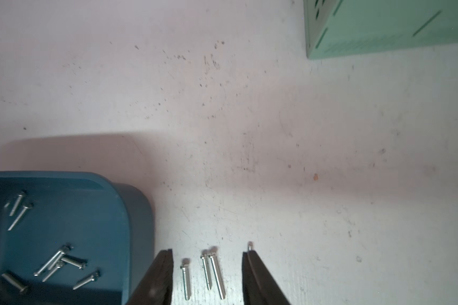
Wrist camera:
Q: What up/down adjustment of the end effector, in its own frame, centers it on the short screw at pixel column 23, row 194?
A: Move 6.0 centimetres down.
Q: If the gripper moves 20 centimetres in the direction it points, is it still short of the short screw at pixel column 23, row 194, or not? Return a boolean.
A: false
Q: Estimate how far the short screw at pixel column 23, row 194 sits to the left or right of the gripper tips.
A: Probably 25.6 centimetres left.
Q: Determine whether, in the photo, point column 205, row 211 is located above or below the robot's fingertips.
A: In the photo, point column 205, row 211 is above the robot's fingertips.
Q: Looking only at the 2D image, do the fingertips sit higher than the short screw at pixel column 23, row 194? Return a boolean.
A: False.
